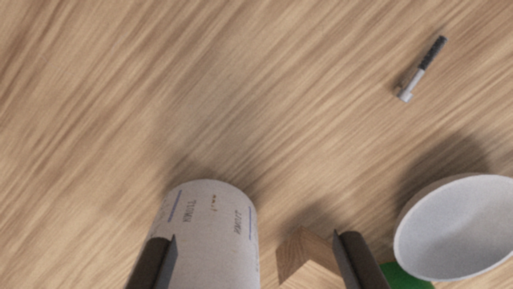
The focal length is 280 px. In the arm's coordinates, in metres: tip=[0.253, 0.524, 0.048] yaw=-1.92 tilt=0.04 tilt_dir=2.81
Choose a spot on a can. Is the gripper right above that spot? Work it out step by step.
Can: pixel (209, 236)
Where the gripper would land: (252, 155)
Offset right in the picture ~ -0.024 m
Offset up in the picture ~ -0.017 m
Picture right, in the arm's axes = (cos(yaw), sin(yaw)) = (cos(-1.92), sin(-1.92)) = (-0.342, -0.940)
Picture up, in the arm's axes = (-sin(yaw), cos(yaw)) = (0.940, -0.342)
Move = offset right * picture right + offset up * picture up = -0.024 * (-0.342, -0.940) + (-0.017) * (0.940, -0.342) = (-0.008, 0.028) m
Target = tip + move = (0.253, 0.524) + (-0.008, 0.028) = (0.245, 0.552) m
Distance to move = sqrt((-0.008)**2 + 0.028**2) = 0.029 m
Lined up (within 0.02 m)? 0.029 >= 0.02, so no
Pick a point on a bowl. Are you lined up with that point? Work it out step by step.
Bowl: pixel (456, 227)
Where the gripper would land: (252, 155)
Offset right in the picture ~ 0.160 m
Offset up in the picture ~ -0.067 m
Picture right, in the arm's axes = (cos(yaw), sin(yaw)) = (cos(-1.92), sin(-1.92)) = (-0.342, -0.940)
Picture up, in the arm's axes = (-sin(yaw), cos(yaw)) = (0.940, -0.342)
Move = offset right * picture right + offset up * picture up = 0.160 * (-0.342, -0.940) + (-0.067) * (0.940, -0.342) = (-0.118, -0.127) m
Target = tip + move = (0.253, 0.524) + (-0.118, -0.127) = (0.135, 0.397) m
Distance to move = sqrt((-0.118)**2 + (-0.127)**2) = 0.173 m
Lined up (within 0.02 m)? 0.173 >= 0.02, so no
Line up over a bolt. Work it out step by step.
Bolt: pixel (419, 71)
Where the gripper would land: (252, 155)
Offset right in the picture ~ 0.099 m
Offset up in the picture ~ 0.057 m
Picture right, in the arm's axes = (cos(yaw), sin(yaw)) = (cos(-1.92), sin(-1.92)) = (-0.342, -0.940)
Picture up, in the arm's axes = (-sin(yaw), cos(yaw)) = (0.940, -0.342)
Move = offset right * picture right + offset up * picture up = 0.099 * (-0.342, -0.940) + 0.057 * (0.940, -0.342) = (0.020, -0.113) m
Target = tip + move = (0.253, 0.524) + (0.020, -0.113) = (0.273, 0.411) m
Distance to move = sqrt(0.020**2 + (-0.113)**2) = 0.115 m
Lined up before moving (within 0.02 m)? 0.115 >= 0.02, so no
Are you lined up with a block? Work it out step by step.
Block: pixel (307, 262)
Where the gripper would land: (252, 155)
Offset right in the picture ~ 0.036 m
Offset up in the picture ~ -0.066 m
Picture right, in the arm's axes = (cos(yaw), sin(yaw)) = (cos(-1.92), sin(-1.92)) = (-0.342, -0.940)
Picture up, in the arm's axes = (-sin(yaw), cos(yaw)) = (0.940, -0.342)
Move = offset right * picture right + offset up * picture up = 0.036 * (-0.342, -0.940) + (-0.066) * (0.940, -0.342) = (-0.074, -0.011) m
Target = tip + move = (0.253, 0.524) + (-0.074, -0.011) = (0.179, 0.513) m
Distance to move = sqrt((-0.074)**2 + (-0.011)**2) = 0.075 m
Lined up (within 0.02 m)? 0.075 >= 0.02, so no
